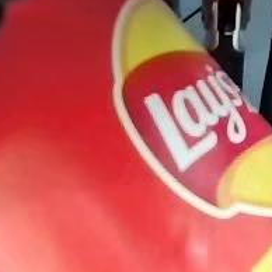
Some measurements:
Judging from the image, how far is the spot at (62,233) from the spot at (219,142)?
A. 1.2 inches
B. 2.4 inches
A

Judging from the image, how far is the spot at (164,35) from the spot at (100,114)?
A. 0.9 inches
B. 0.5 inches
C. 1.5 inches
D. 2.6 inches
A

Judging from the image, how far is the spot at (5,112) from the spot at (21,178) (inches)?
0.4 inches

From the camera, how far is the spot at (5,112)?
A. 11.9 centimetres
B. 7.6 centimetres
B

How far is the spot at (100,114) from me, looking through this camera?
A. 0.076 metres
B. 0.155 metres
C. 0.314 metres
A

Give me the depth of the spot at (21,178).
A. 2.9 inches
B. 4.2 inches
A

